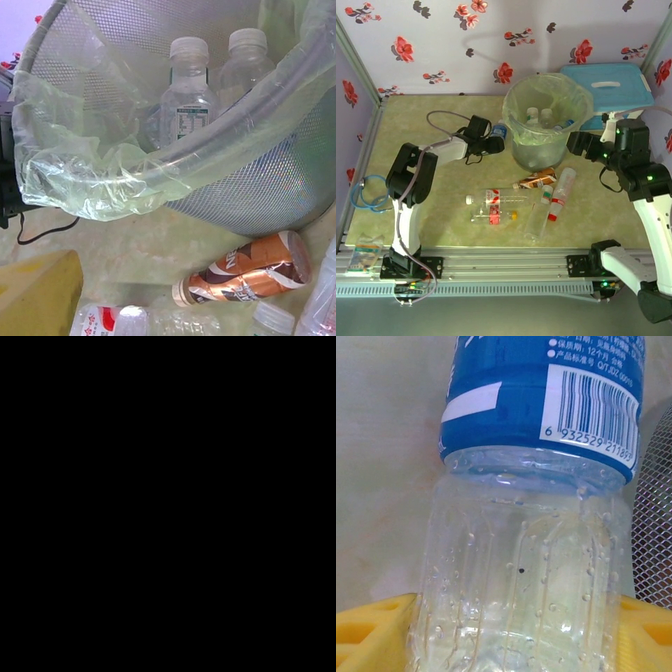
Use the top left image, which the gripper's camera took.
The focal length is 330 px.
Query: How long is the brown bottle located at (x=248, y=272) in reality in cm? No need to be exact. Digits only.
Result: 17
